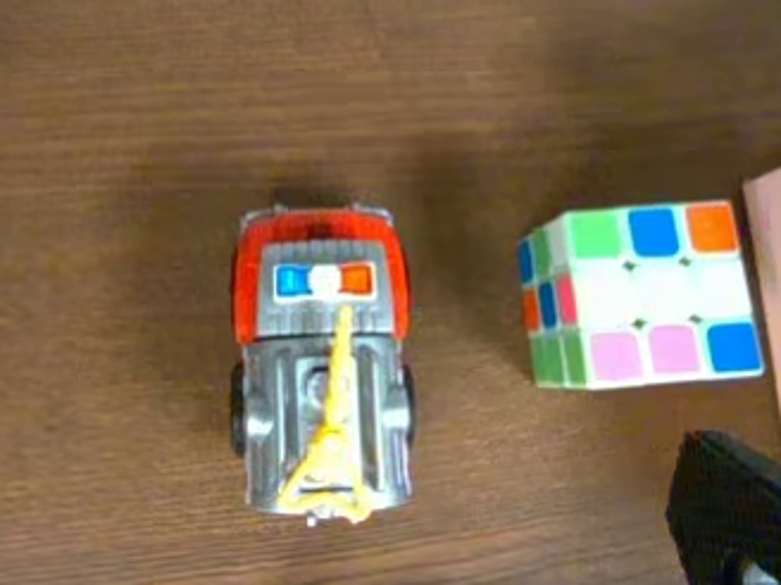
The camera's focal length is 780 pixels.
fingertip-to-multicoloured puzzle cube lateral offset (cm) = 10 right
forward gripper travel left to the multicoloured puzzle cube (cm) = 14
